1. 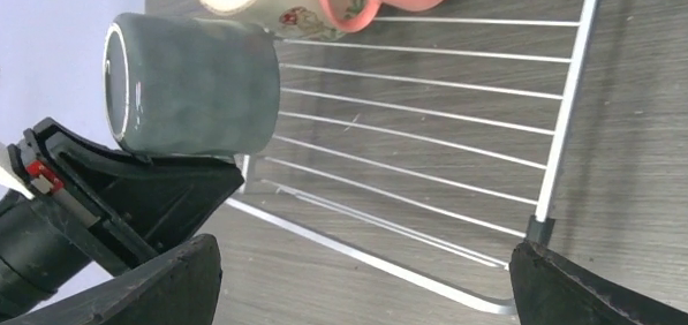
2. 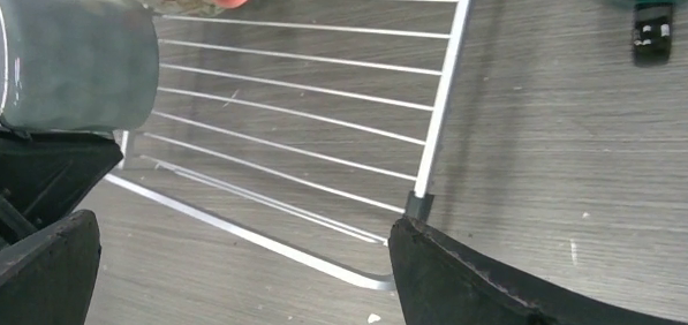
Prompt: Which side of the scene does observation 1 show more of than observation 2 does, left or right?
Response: left

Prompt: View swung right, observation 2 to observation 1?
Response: no

